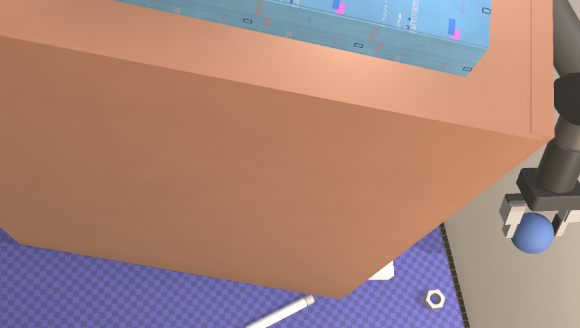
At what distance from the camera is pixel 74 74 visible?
0.372 meters

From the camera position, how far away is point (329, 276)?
0.771 metres

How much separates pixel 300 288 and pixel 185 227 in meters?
0.269

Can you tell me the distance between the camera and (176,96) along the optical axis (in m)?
0.378

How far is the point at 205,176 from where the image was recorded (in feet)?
1.649

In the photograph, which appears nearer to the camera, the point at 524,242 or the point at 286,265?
the point at 286,265

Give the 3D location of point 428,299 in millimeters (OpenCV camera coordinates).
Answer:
(199, 195, 901)

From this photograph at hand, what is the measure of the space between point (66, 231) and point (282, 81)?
1.630ft

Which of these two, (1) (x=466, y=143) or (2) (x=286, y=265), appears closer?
(1) (x=466, y=143)

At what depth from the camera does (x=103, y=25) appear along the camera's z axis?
1.154 feet

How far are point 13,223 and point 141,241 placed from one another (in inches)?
6.28

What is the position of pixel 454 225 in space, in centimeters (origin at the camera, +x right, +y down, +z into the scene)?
(43.9, 16.3, 166.9)

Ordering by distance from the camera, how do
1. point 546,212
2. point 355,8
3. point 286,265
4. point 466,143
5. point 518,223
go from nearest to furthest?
1. point 355,8
2. point 466,143
3. point 286,265
4. point 518,223
5. point 546,212

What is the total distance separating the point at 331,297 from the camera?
0.896 meters

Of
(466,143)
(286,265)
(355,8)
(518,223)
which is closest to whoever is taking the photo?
(355,8)

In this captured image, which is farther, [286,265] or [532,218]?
[532,218]

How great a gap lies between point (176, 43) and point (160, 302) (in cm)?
58.4

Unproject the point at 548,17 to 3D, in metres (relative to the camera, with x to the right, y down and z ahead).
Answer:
(0.163, -0.092, 0.395)

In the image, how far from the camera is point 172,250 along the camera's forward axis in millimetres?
765

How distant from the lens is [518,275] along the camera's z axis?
54.00 inches

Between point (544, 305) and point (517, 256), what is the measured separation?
0.405ft

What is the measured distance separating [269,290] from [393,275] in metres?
0.178

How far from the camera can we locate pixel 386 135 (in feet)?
1.266
